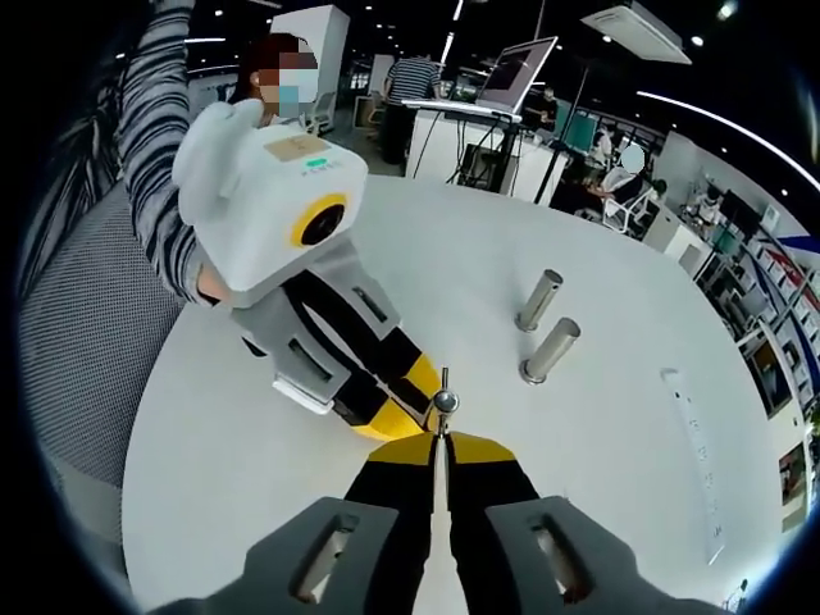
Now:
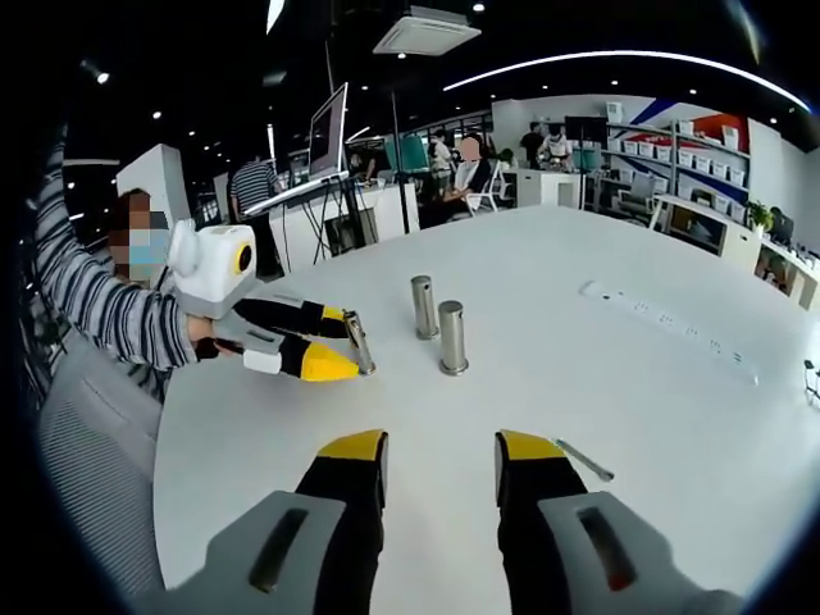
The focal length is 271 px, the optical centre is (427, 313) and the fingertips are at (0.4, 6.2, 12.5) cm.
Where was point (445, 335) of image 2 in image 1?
[547, 346]
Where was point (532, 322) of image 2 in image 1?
[614, 375]
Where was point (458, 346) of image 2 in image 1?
[550, 362]
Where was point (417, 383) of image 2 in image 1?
[490, 368]
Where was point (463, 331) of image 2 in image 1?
[563, 354]
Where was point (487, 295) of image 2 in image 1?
[593, 320]
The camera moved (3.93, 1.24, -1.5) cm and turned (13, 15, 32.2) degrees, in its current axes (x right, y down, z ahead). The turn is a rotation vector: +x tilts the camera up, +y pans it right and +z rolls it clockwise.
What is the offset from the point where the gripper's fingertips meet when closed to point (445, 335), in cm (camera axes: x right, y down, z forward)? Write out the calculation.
In image 1: (547, 346)
Lens distortion: too large to triangulate
Estimated depth: about 22.2 cm
Right of the camera = (x - centre x) * depth / focal length = (445 - 427) * 22.2 / 271 = 1.5 cm
Down from the camera = (y - centre y) * depth / focal length = (335 - 313) * 22.2 / 271 = 1.8 cm
Offset = (right, down, depth) - fingertips = (1.5, 1.8, 22.2) - (0.4, 6.2, 12.5) = (1.1, -4.4, 9.7) cm
If I closed now, would that point be between the fingertips? no
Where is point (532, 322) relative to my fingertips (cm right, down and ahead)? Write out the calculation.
In image 1: (614, 375)
Lens distortion: too large to triangulate
Estimated depth: about 29.1 cm
Right of the camera: about 11.9 cm
Down from the camera: about 1.0 cm
Offset = (right, down, depth) - fingertips = (11.9, 1.0, 29.1) - (0.4, 6.2, 12.5) = (11.5, -5.2, 16.6) cm
If I closed now, would that point be between the fingertips? no
